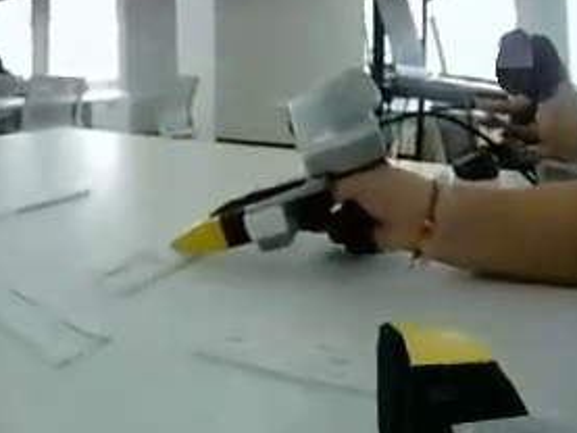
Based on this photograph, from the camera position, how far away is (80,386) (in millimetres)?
203

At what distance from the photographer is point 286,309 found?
1.022 feet

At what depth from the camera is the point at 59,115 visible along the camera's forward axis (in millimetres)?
2662

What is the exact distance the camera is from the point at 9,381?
0.625 feet

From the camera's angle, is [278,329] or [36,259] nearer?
[278,329]

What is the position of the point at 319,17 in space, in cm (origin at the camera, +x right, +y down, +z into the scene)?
(42.7, -215.9, 455.2)

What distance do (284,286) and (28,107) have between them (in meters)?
2.793

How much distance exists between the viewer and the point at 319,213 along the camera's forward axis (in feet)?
1.209

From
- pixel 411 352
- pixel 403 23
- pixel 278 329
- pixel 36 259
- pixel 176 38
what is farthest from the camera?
pixel 176 38

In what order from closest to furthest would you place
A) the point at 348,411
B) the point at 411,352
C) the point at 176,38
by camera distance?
the point at 411,352, the point at 348,411, the point at 176,38

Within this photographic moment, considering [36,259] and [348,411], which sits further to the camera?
[36,259]

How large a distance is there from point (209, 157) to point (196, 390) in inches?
28.68

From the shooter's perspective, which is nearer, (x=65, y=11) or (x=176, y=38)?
(x=176, y=38)

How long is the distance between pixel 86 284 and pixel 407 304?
247 millimetres

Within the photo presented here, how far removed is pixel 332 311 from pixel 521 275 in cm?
17.8

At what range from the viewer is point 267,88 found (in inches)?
193.35

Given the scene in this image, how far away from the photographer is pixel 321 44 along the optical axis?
181.85 inches

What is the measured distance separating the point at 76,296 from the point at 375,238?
24.6 centimetres

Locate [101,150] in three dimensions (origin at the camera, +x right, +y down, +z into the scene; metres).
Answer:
(-0.416, -0.143, 0.914)

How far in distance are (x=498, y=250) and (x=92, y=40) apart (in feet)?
19.690

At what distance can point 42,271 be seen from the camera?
12.99 inches

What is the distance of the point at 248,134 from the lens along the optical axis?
509.9 cm

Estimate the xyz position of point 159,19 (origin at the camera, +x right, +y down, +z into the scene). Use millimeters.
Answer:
(-1243, -1976, 3977)
